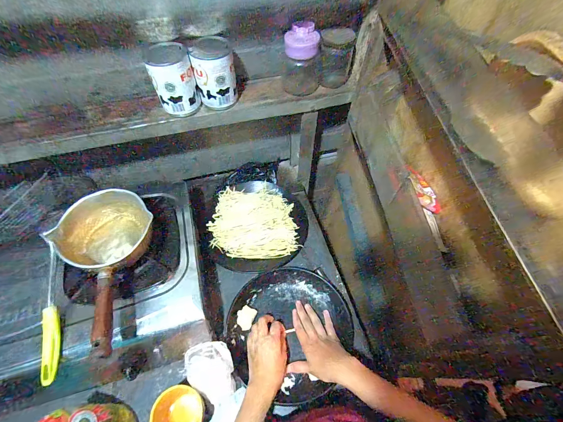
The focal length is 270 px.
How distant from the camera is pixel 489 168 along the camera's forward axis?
28.4 cm

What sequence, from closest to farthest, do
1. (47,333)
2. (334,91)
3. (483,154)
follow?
(483,154) → (47,333) → (334,91)

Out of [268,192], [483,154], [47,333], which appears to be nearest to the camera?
[483,154]

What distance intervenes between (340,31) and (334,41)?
18mm

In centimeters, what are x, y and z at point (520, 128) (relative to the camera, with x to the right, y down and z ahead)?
(22.0, -7.6, 25.0)

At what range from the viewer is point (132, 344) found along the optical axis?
47.2 cm

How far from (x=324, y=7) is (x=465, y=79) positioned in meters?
0.289

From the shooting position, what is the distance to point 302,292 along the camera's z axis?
0.615m

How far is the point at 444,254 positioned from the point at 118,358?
559 millimetres

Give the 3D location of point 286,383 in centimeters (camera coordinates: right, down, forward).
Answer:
(0.9, 33.1, 52.2)

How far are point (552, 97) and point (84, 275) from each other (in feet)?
2.392

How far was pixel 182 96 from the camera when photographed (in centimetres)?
48.9

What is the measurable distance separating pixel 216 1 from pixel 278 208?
17.61 inches

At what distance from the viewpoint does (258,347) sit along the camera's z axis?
0.507 meters

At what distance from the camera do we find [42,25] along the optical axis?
1.531 ft

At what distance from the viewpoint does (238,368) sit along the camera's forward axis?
53.4 cm

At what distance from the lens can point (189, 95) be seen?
49.5 centimetres

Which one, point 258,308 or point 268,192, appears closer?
point 258,308

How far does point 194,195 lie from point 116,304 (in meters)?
0.320

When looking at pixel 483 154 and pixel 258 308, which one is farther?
pixel 258 308

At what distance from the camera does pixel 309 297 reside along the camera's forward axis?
0.610 meters

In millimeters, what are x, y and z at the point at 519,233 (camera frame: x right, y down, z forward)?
(221, 21, 252)

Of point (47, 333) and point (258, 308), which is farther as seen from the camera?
point (258, 308)
